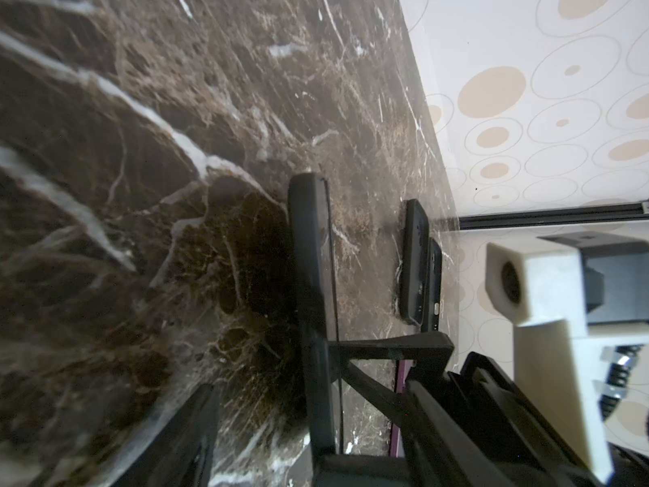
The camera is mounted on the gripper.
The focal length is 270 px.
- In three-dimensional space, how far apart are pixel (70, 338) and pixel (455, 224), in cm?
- Straight line: 80.0 centimeters.
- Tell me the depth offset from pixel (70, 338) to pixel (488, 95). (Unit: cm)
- Estimated 45.6 centimeters.
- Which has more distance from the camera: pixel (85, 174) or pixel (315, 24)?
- Pixel (315, 24) sits farther back.
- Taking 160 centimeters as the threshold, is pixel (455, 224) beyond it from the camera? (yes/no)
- no
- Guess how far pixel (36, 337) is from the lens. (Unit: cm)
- About 6.6 centimeters from the camera.
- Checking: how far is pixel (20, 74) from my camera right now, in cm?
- It's roughly 6.5 centimeters from the lens.
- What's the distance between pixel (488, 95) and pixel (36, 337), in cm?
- Best guess: 65.9 centimeters.
